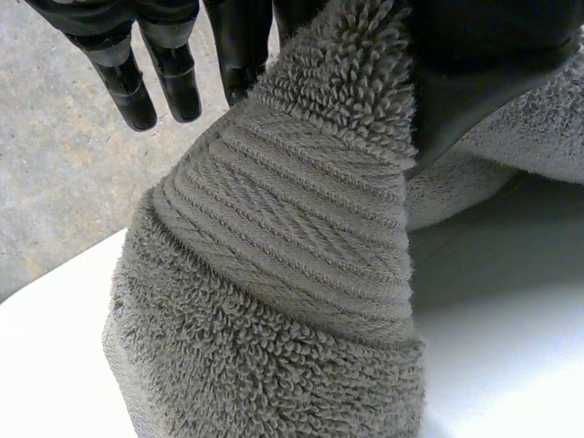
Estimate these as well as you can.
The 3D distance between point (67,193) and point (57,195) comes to 1.7 cm.
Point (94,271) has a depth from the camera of 55.6 cm.
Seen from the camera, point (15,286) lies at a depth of 61.9 cm.
